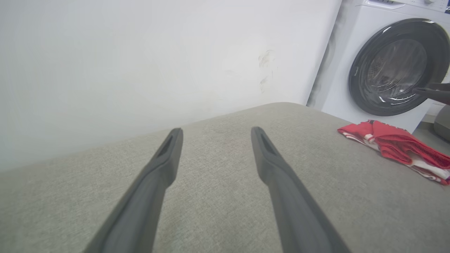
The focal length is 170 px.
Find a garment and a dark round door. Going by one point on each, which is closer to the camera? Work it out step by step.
Garment: pixel (397, 147), depth: about 30.0 cm
Dark round door: pixel (397, 63), depth: about 82.9 cm
Compare the depths: 30.0 < 82.9
Answer: garment
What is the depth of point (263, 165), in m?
0.080
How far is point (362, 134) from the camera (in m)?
0.340
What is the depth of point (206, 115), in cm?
60.1
